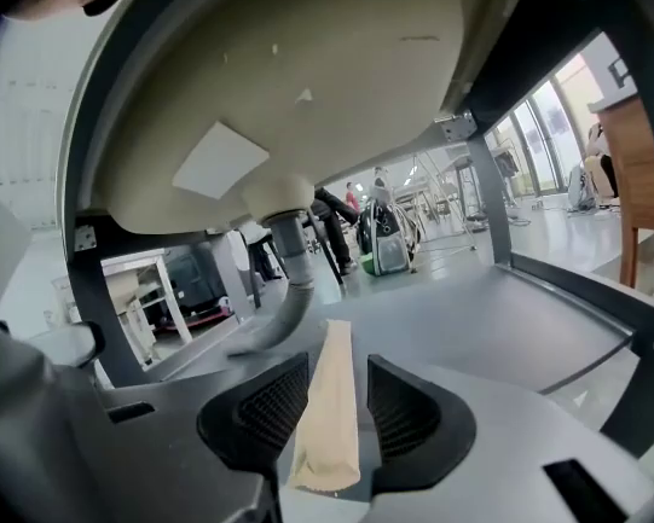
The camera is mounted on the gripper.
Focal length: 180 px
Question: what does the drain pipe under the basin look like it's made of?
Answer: Grey plastic

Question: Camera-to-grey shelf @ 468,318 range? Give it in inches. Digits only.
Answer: 7.5

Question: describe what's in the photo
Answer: A gripper's black-tipped jaws are around a long beige item on a grey shelf under a basin with a drain pipe, with a bright room containing bags and furniture behind.

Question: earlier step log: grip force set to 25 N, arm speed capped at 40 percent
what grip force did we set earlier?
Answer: The grip force was set to 25 N.

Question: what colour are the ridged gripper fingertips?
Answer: The ridged fingertips are black.

